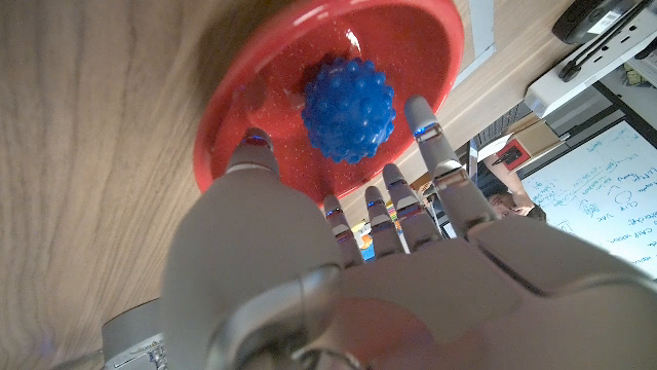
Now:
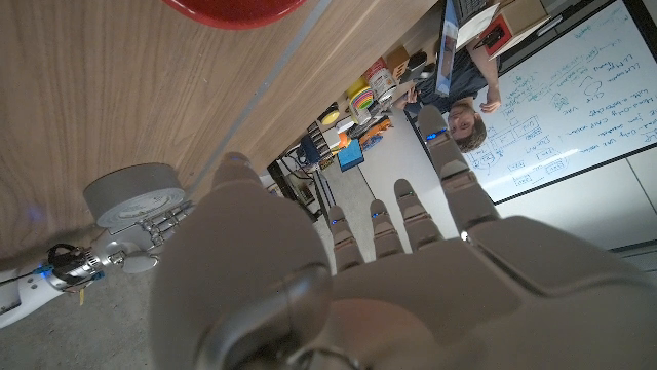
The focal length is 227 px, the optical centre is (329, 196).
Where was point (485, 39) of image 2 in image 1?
[503, 157]
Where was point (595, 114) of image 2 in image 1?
[636, 223]
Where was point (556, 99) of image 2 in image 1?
[585, 205]
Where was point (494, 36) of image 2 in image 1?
[511, 155]
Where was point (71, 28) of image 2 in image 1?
[144, 216]
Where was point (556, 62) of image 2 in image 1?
[575, 171]
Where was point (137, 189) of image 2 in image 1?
[157, 326]
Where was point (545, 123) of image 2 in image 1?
[580, 229]
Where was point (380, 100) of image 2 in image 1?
hidden
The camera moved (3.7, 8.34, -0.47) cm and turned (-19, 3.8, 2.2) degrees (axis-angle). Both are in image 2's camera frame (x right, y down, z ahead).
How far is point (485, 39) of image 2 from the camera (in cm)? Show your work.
Match in image 1: (503, 157)
Lens distortion: small, but non-square pixels can throw off triangulation
Estimated depth ≈ 91.1 cm
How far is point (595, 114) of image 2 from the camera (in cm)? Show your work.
Match in image 1: (636, 223)
Lens distortion: small, but non-square pixels can throw off triangulation
Estimated depth ≈ 138.0 cm
